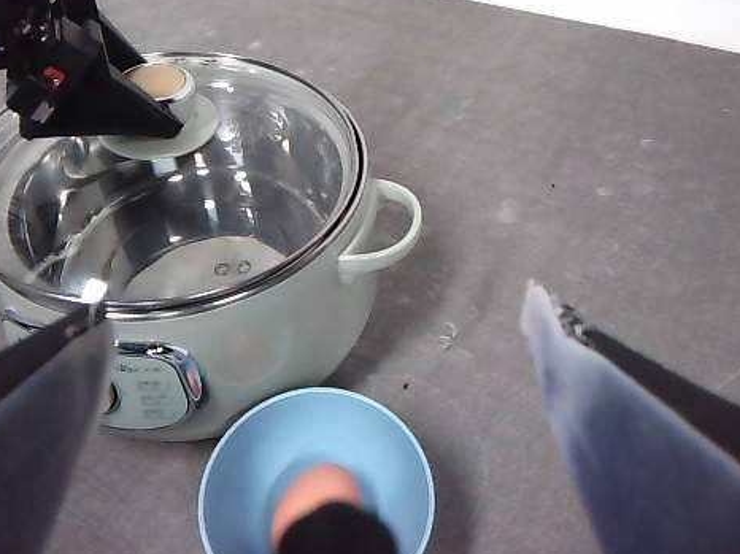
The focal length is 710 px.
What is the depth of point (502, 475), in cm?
42.3
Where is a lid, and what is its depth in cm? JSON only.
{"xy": [264, 157], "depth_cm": 51.1}
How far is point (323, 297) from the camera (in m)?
0.400
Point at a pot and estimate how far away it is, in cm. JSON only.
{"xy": [280, 324], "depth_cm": 38.5}
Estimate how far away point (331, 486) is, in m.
0.385
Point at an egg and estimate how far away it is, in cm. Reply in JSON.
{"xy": [308, 491], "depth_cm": 38.3}
